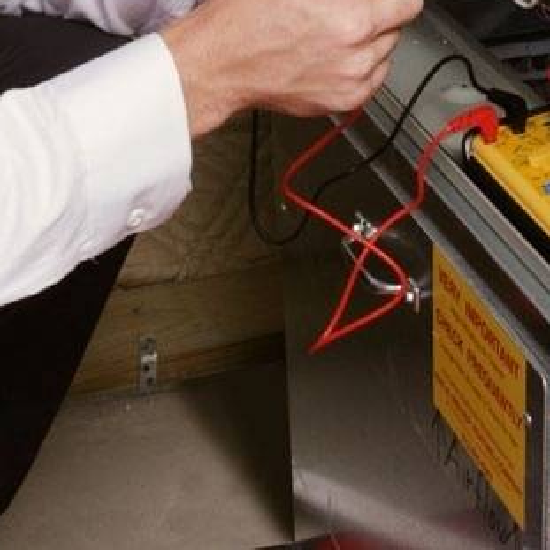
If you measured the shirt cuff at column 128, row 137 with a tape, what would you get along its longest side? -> End to end, the shirt cuff at column 128, row 137 spans about 12.1 centimeters.
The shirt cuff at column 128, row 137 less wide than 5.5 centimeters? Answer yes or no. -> no
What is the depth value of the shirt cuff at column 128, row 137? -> Measured from the camera, the shirt cuff at column 128, row 137 is 149.3 centimeters away.
